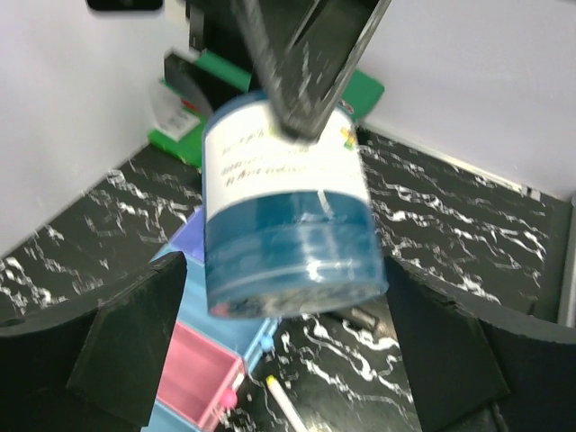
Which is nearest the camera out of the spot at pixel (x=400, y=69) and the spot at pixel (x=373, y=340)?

the spot at pixel (x=373, y=340)

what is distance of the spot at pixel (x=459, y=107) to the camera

about 68.2 centimetres

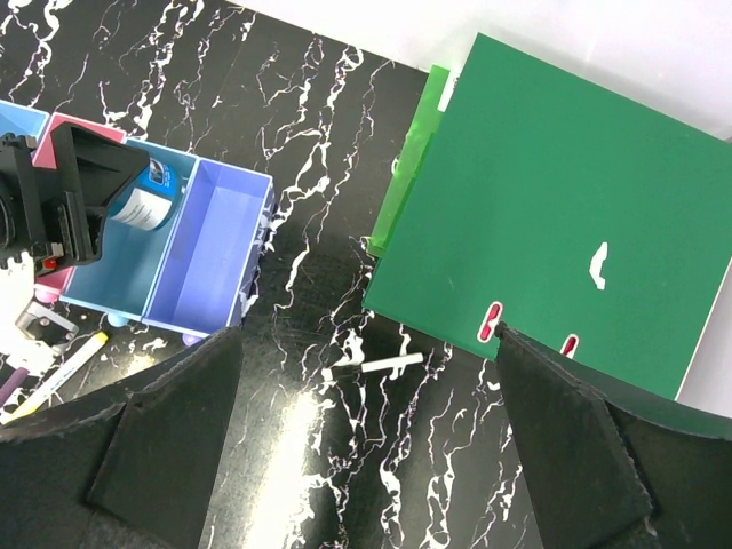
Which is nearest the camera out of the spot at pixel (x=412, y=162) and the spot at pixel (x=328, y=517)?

the spot at pixel (x=328, y=517)

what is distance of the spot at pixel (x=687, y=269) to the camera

about 42.8 centimetres

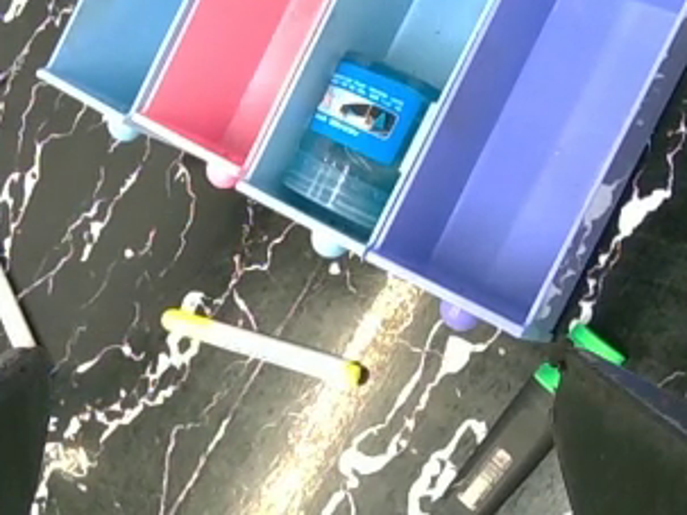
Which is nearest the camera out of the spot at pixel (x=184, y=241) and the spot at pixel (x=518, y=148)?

the spot at pixel (x=518, y=148)

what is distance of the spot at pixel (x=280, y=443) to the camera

about 47.4 centimetres

